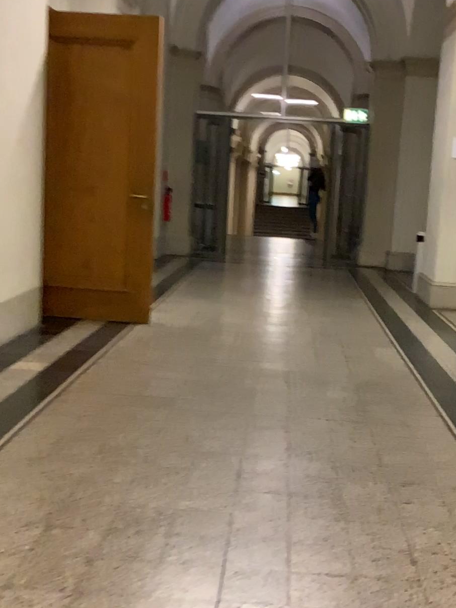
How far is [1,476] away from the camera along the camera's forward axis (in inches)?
121

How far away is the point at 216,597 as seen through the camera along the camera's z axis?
7.50ft

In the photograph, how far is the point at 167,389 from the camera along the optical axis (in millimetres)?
4355

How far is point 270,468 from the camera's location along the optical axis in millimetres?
3287

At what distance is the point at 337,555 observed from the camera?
2566 mm

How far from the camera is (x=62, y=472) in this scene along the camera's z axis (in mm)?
3131

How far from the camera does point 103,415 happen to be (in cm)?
385

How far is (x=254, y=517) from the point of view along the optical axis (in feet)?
9.25

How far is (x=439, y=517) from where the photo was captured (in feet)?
9.45
